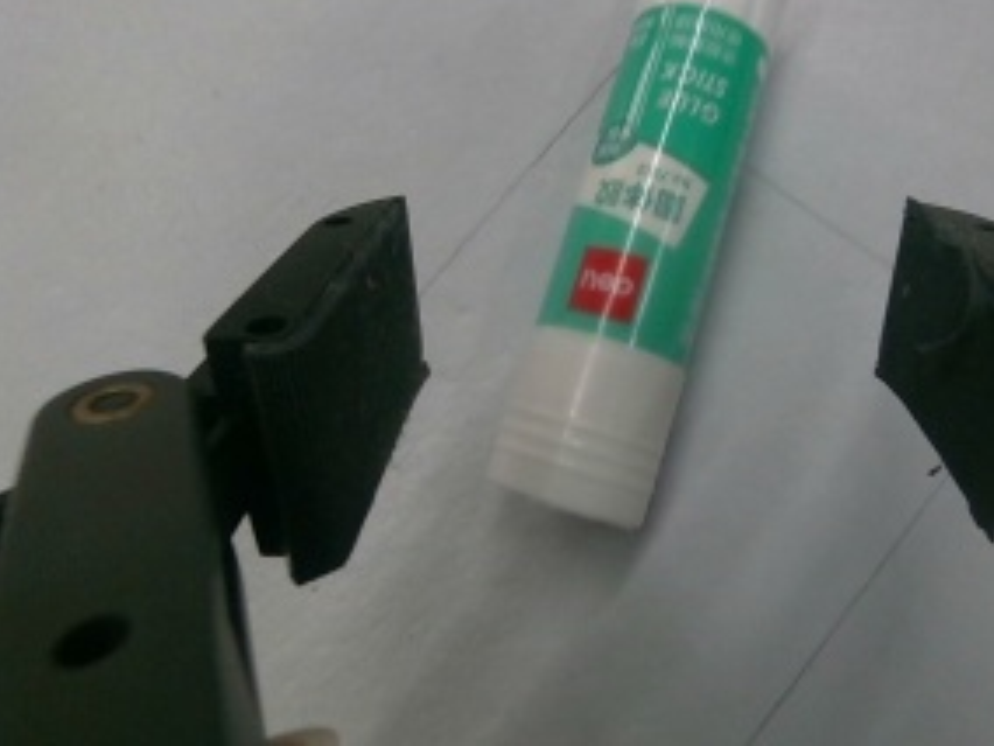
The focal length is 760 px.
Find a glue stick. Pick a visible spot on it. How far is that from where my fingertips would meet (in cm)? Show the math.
Where the fingertips would meet: pixel (635, 293), depth ≈ 10.8 cm
Glue stick: pixel (600, 383), depth ≈ 11.2 cm
Forward = object depth − fingertip depth = 11.2 − 10.8 = 0.4 cm
Right of the fingertips ≈ -0.5 cm
Down from the fingertips ≈ 1.3 cm
Straight-line distance = √(forward² + right² + down²) = √(0.4² + (-0.5)² + 1.3²) = 1.4 cm
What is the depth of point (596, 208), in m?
0.117
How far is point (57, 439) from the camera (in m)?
0.069
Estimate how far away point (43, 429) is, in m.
0.071
